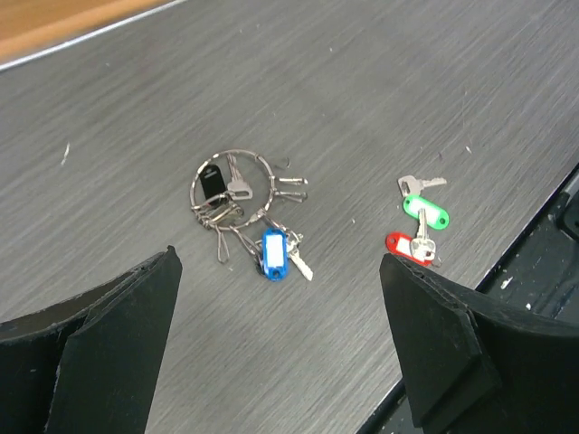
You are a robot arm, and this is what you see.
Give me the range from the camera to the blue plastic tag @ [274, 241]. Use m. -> 0.324 m.
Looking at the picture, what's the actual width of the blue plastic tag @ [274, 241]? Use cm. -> 2.1 cm.
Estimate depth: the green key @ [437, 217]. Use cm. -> 35.2 cm.
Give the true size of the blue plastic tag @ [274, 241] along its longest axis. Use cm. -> 4.7 cm.
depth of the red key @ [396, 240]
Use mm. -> 343 mm.
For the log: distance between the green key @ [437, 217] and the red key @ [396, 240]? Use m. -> 0.050 m.
